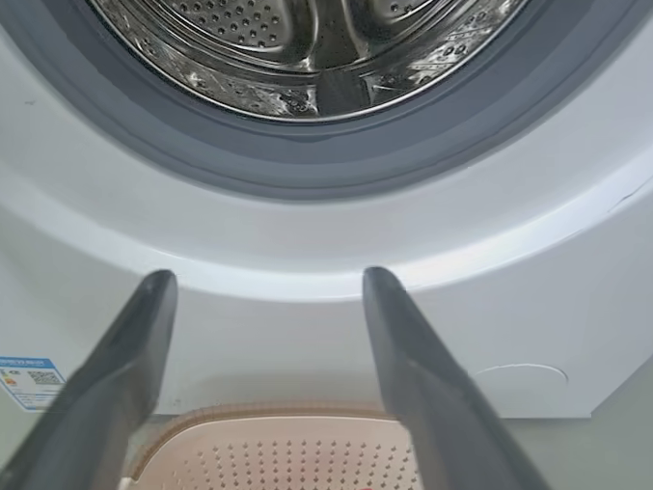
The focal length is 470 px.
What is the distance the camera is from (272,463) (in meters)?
0.406

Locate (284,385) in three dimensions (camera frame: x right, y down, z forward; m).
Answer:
(-0.040, 0.128, 0.431)

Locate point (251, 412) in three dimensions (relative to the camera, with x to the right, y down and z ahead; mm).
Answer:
(-59, 131, 366)

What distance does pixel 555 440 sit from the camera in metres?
0.511

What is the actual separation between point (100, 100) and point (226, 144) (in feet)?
0.250

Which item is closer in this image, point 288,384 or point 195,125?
point 195,125

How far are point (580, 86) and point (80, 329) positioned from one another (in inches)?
14.85

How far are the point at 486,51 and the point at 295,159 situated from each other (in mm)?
136

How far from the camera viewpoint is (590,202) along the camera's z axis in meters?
0.306

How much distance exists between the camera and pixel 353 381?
0.431 metres

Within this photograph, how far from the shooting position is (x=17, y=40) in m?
0.226

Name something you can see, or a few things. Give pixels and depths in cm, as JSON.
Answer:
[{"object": "basket", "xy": [263, 454], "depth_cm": 39.7}]

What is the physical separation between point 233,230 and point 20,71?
0.154 m

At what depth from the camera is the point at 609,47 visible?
0.248 metres

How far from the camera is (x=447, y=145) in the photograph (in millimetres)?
283

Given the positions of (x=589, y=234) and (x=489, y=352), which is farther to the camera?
(x=489, y=352)

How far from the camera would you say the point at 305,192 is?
0.995ft

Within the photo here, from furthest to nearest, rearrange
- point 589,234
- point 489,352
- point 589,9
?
point 489,352 → point 589,234 → point 589,9
